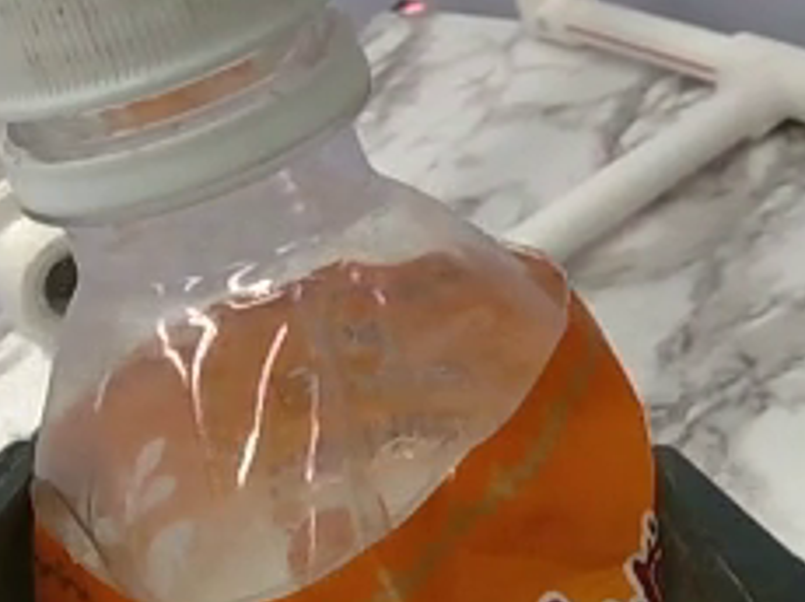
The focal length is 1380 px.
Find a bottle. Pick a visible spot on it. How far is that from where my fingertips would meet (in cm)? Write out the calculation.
Where the fingertips would meet: pixel (348, 481), depth ≈ 14.9 cm
Bottle: pixel (348, 568), depth ≈ 10.4 cm
Ahead = object depth - fingertip depth = 10.4 - 14.9 = -4.5 cm
Right of the fingertips ≈ 0.2 cm
Down from the fingertips ≈ 0.1 cm
Distance = sqrt(ahead^2 + right^2 + down^2) = sqrt((-4.5)^2 + 0.2^2 + 0.1^2) = 4.5 cm
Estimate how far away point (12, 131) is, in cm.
10.6
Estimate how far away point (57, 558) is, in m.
0.120
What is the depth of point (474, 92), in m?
0.807
